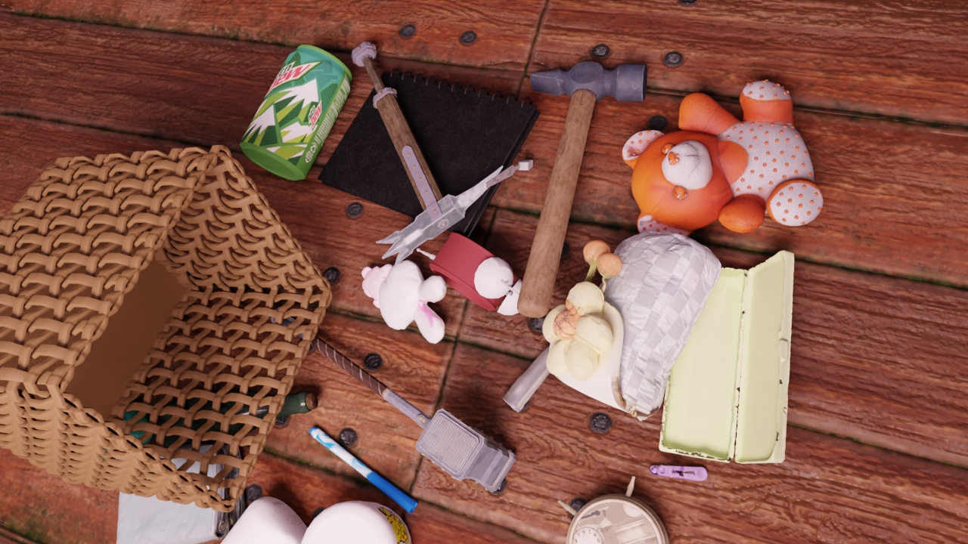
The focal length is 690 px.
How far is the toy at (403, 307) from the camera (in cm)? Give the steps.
Edge pixels: (362, 288), (446, 288)
Real span: about 9.0 cm
Span in pixels = 446 - 362 = 84 px
Distance from the camera = focal length * real span / span in pixels = 690 * 9.0 / 84 = 73.9 cm
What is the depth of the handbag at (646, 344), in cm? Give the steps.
Edge pixels: (680, 234), (601, 402)
Real span: about 17.1 cm
Span in pixels = sqrt((680 - 601)^2 + (402 - 234)^2) = 186 px
Distance from the camera = focal length * real span / span in pixels = 690 * 17.1 / 186 = 63.4 cm
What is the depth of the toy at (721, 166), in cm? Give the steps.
Edge pixels: (622, 157), (810, 157)
Real span: about 18.5 cm
Span in pixels = 810 - 622 = 188 px
Distance from the camera = focal length * real span / span in pixels = 690 * 18.5 / 188 = 67.9 cm
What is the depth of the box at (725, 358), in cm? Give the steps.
Edge pixels: (733, 268), (720, 461)
Real span: about 17.9 cm
Span in pixels = sqrt((733 - 720)^2 + (461 - 268)^2) = 193 px
Distance from the camera = focal length * real span / span in pixels = 690 * 17.9 / 193 = 64.0 cm
